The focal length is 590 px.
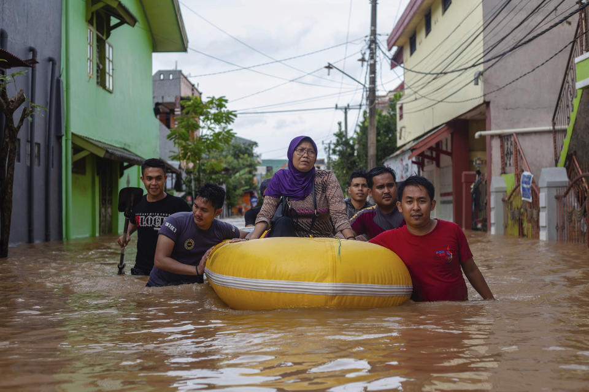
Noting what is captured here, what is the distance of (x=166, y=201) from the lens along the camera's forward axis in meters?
6.69

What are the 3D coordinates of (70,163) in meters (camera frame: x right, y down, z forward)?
(-5.56, -0.81, 14.71)

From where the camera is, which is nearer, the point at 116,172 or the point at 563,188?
the point at 563,188

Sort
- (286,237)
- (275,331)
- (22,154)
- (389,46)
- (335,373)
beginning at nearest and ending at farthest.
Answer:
(335,373)
(275,331)
(286,237)
(22,154)
(389,46)

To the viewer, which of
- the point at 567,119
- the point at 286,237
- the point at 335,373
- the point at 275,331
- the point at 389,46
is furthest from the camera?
the point at 389,46

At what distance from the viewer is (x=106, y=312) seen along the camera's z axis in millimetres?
4730

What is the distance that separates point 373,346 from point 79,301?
10.6ft

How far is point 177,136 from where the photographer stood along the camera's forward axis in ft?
58.7

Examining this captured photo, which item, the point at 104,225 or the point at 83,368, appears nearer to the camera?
the point at 83,368

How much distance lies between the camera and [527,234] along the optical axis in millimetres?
14969

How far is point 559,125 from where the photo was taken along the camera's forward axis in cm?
1578

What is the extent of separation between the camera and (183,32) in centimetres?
2281

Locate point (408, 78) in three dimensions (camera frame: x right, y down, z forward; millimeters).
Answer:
(5309, -5510, 27703)

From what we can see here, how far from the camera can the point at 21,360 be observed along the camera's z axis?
303 cm

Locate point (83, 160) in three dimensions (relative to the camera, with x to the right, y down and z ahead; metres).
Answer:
(-5.95, -1.01, 16.77)

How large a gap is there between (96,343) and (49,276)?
4373mm

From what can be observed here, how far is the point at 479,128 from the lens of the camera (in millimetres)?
21406

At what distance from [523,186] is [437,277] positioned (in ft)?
36.8

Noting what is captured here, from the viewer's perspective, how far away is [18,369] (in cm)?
284

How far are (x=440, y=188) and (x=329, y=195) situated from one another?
20.2 meters

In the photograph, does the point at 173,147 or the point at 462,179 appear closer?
the point at 462,179

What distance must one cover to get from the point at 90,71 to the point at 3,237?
8.38 m

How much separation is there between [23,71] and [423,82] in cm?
1904
